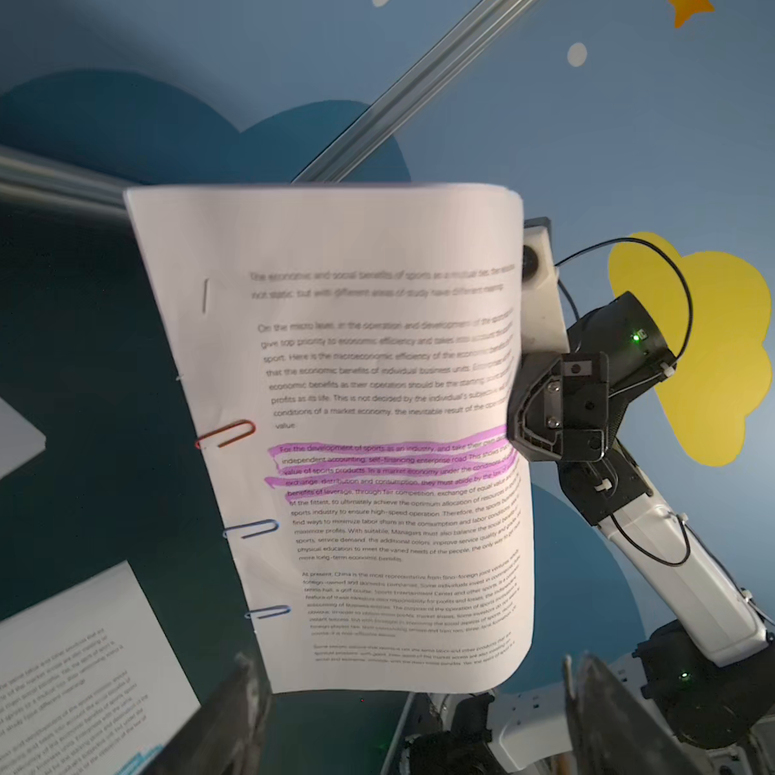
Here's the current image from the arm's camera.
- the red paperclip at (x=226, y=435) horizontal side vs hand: left
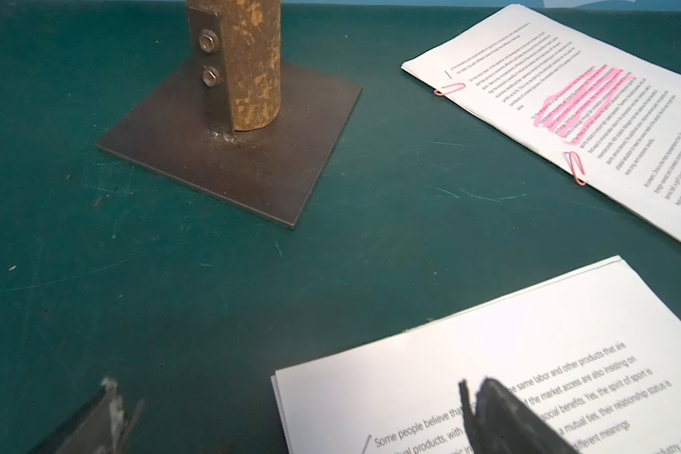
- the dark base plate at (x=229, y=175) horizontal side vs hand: left
